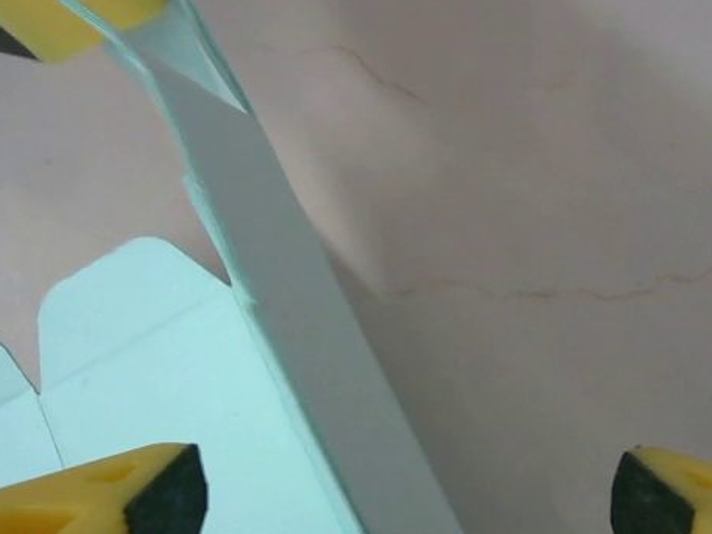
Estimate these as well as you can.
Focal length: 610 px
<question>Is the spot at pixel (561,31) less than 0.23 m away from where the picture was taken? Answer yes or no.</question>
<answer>no</answer>
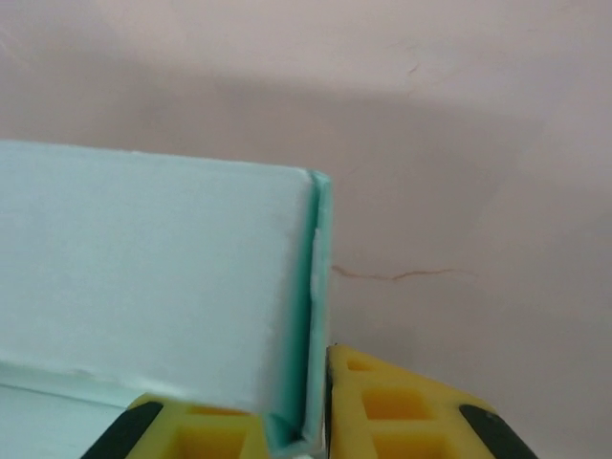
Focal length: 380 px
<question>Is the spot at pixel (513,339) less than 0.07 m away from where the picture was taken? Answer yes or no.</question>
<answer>no</answer>
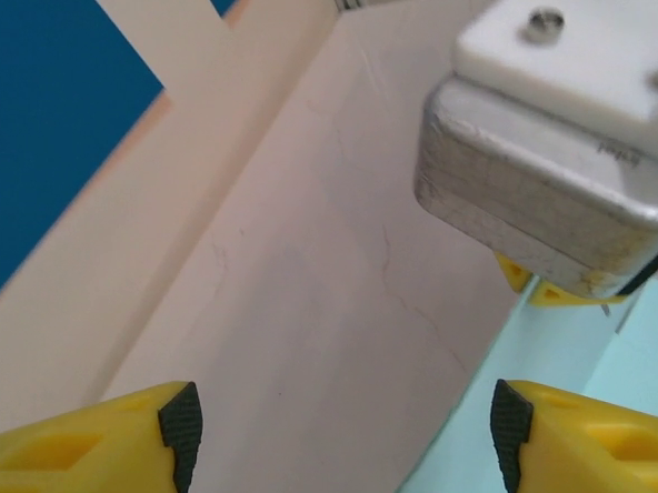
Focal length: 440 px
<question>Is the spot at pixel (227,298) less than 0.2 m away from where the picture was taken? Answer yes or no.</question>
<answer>no</answer>
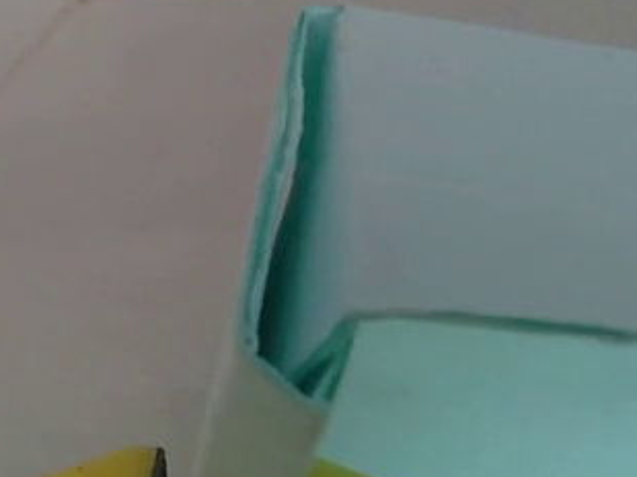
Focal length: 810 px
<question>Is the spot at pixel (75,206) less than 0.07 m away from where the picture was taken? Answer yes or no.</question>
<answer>no</answer>
